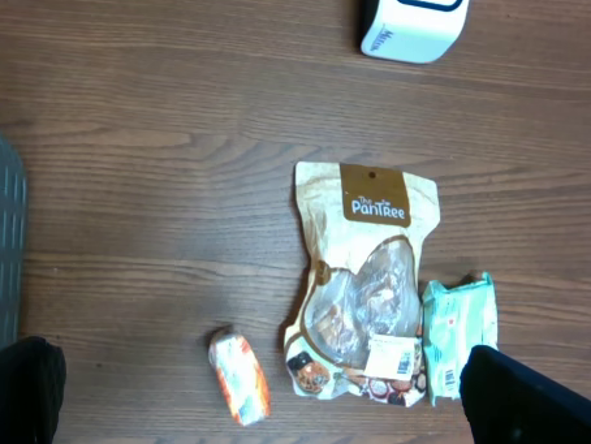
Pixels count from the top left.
Lining up the fingers on the white scanner means moving them 14.7 centimeters to the right and 7.4 centimeters up.
Along the tool axis, the white scanner sits beyond the tool tip by 37.0 centimeters.
